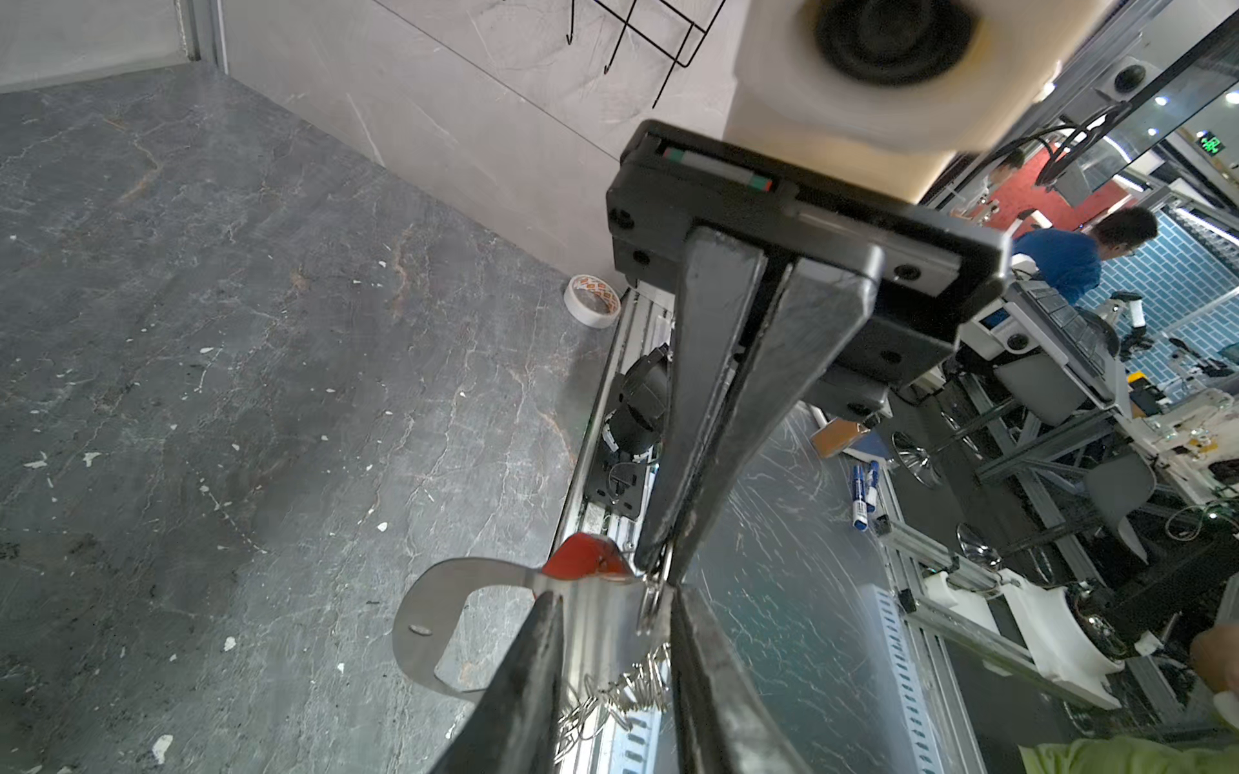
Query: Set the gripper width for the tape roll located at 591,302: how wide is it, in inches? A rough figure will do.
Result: 4 inches
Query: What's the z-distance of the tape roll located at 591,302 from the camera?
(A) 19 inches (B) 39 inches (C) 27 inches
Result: C
